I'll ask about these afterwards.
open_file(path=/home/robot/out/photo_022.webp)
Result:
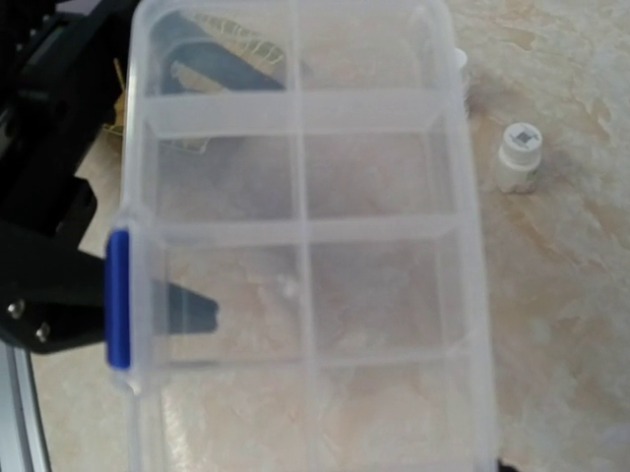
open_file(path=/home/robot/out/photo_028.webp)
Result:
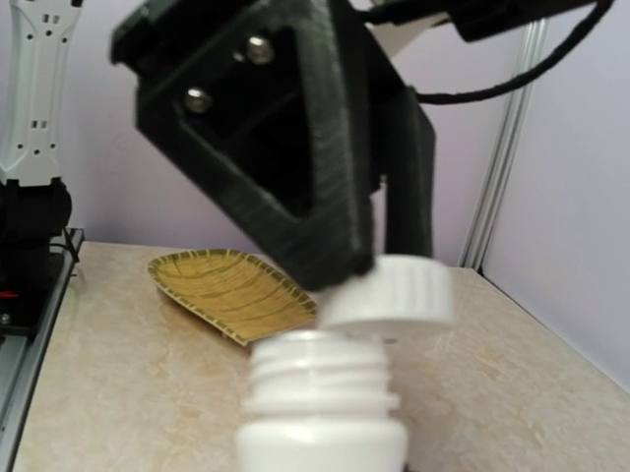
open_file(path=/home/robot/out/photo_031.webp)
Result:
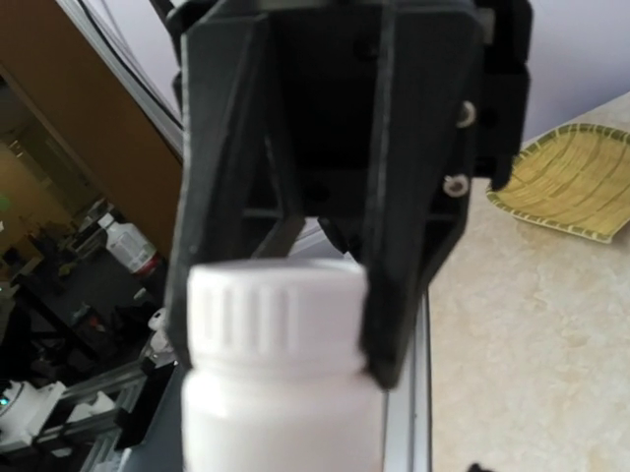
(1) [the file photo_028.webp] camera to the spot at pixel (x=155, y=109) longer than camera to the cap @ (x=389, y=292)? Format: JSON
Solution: {"result": true}
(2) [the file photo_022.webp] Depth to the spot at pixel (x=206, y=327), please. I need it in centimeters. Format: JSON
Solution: {"result_cm": 15.1}
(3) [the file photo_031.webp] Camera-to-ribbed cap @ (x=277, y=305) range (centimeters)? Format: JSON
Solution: {"result_cm": 6.8}
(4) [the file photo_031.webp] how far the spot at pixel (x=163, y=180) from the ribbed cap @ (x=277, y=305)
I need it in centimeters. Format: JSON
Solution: {"result_cm": 160.2}
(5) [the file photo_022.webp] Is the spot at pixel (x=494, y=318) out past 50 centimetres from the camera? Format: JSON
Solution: {"result": false}
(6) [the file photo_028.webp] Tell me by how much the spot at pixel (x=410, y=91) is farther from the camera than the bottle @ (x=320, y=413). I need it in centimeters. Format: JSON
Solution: {"result_cm": 7.7}
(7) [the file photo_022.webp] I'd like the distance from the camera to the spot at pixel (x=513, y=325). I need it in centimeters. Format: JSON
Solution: {"result_cm": 30.0}
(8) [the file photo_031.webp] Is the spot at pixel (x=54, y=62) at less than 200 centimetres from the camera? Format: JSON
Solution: {"result": true}
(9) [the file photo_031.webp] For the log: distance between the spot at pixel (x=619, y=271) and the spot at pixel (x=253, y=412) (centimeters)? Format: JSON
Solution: {"result_cm": 46.0}
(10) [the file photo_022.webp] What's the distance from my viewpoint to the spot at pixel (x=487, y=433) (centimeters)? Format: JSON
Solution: {"result_cm": 8.2}
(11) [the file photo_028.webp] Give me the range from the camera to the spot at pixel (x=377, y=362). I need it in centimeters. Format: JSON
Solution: {"result_cm": 8.5}
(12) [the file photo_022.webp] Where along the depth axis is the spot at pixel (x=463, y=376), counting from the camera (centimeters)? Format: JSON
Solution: {"result_cm": 8.4}
